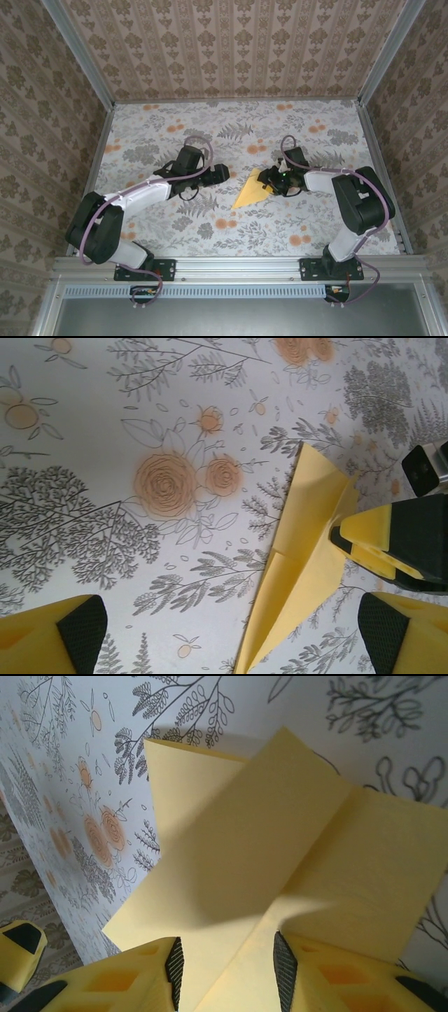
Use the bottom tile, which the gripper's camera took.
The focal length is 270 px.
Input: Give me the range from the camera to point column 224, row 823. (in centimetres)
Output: About 8.5 centimetres.
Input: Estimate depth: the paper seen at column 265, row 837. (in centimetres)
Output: About 7.9 centimetres.
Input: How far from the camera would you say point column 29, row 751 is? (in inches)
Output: About 9.7 inches.
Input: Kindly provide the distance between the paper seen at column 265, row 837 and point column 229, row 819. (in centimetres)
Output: About 1.3 centimetres.
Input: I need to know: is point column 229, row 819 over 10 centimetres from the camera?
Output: Nope.
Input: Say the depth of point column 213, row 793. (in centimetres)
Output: About 8.7 centimetres.
